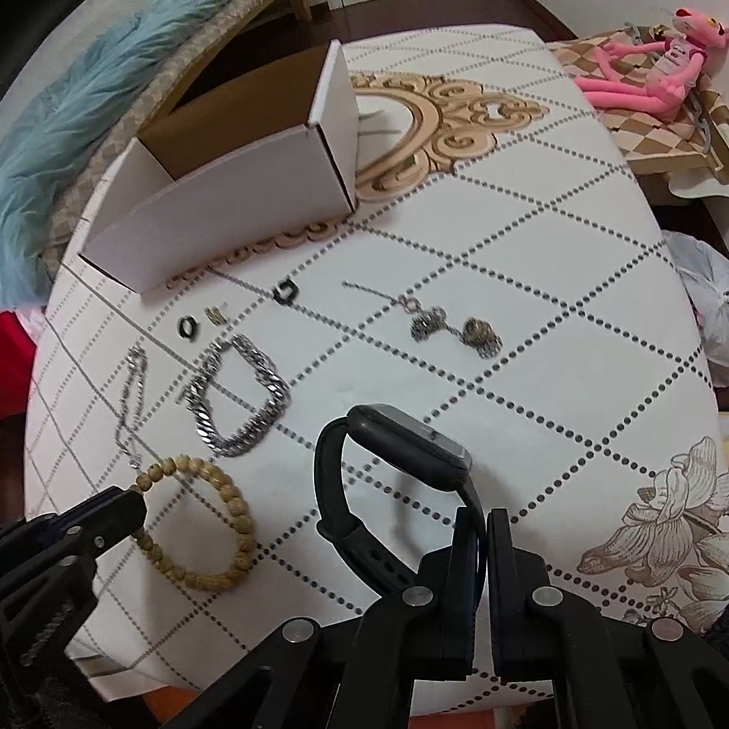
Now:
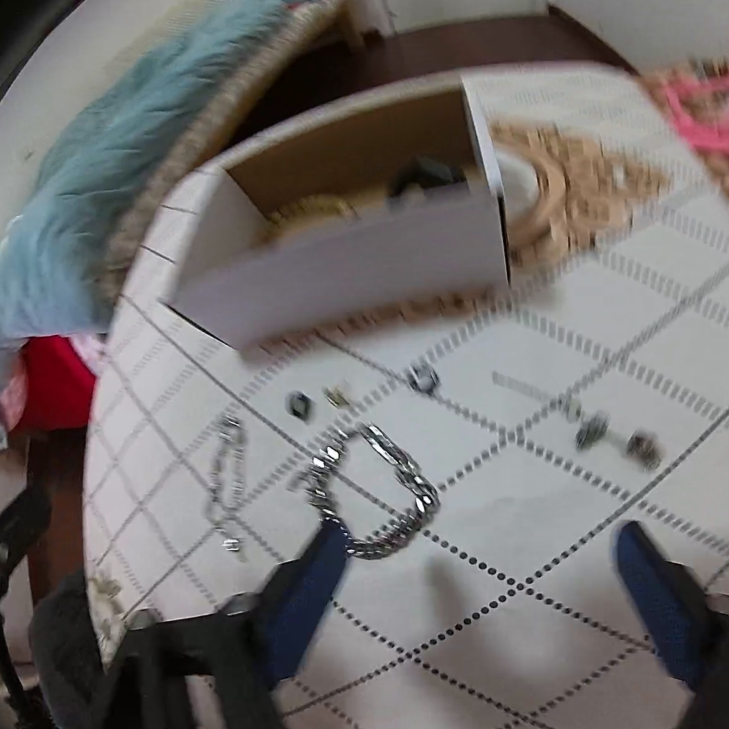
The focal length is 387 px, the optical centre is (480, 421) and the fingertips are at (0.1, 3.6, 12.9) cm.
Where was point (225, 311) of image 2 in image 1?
[128, 258]
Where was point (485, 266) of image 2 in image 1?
[330, 190]
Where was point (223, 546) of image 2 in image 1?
[127, 466]
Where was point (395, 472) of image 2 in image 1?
[255, 373]
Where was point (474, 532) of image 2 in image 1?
[318, 421]
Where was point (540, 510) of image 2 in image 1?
[377, 398]
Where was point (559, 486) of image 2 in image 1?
[396, 375]
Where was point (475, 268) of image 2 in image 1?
[322, 193]
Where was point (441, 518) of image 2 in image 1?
[291, 412]
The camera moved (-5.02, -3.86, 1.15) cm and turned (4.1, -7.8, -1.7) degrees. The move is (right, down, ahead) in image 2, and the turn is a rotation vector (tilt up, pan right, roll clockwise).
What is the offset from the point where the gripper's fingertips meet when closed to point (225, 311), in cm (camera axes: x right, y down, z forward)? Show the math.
Match in image 1: (128, 258)
Lens distortion: too large to triangulate
Estimated depth ≈ 17.1 cm
Right of the camera ≈ -13.9 cm
Down from the camera ≈ -6.0 cm
Offset = (right, down, depth) - fingertips = (-13.9, -6.0, 17.1) - (0.1, 3.6, 12.9) = (-14.0, -9.6, 4.2) cm
Between the fingers? no
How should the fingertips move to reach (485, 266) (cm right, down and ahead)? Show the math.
Match in image 1: (330, 190)
Lens distortion: too large to triangulate
Estimated depth ≈ 17.8 cm
Right of the camera ≈ 0.2 cm
Down from the camera ≈ -7.6 cm
Offset = (right, down, depth) - fingertips = (0.2, -7.6, 17.8) - (0.1, 3.6, 12.9) = (0.1, -11.2, 4.9) cm
Between the fingers? no
